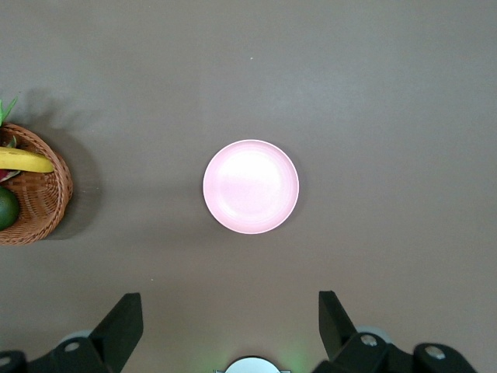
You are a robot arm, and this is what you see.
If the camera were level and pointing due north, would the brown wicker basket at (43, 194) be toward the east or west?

west

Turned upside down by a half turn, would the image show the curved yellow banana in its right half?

yes

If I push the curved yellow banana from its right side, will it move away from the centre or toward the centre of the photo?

away from the centre

